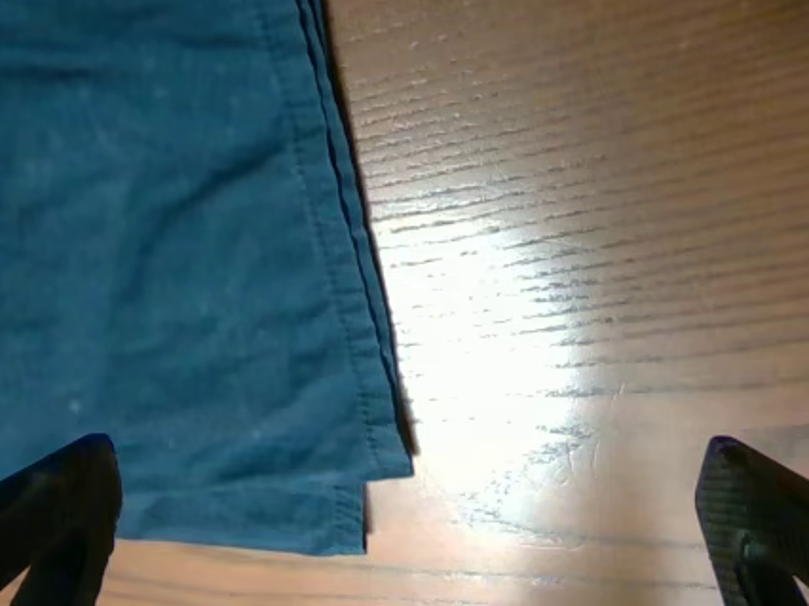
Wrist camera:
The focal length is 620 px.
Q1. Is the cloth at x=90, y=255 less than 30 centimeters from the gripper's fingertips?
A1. Yes

